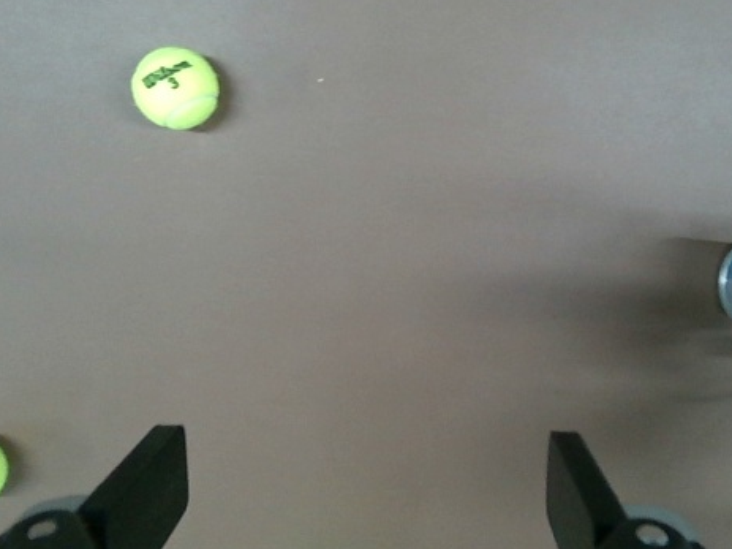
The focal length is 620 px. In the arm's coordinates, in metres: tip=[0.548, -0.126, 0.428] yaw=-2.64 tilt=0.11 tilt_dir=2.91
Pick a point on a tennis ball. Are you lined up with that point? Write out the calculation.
Tennis ball: pixel (174, 84)
Spot straight below the gripper: (357, 225)
Error right in the image ≈ -0.144 m
Error up in the image ≈ 0.129 m
Image right, in the arm's axes = (cos(yaw), sin(yaw)) = (cos(-2.64), sin(-2.64)) = (-0.877, -0.481)
Image up, in the arm's axes = (-sin(yaw), cos(yaw)) = (0.481, -0.877)
Move = error right * image right + error up * image up = -0.144 * (-0.877, -0.481) + 0.129 * (0.481, -0.877) = (0.188, -0.044) m
New position = tip + move = (0.548, -0.126) + (0.188, -0.044) = (0.736, -0.170) m
Distance to move = sqrt(0.188^2 + (-0.044)^2) = 0.193 m
Lined up (within 0.02 m)? 0.193 >= 0.02, so no
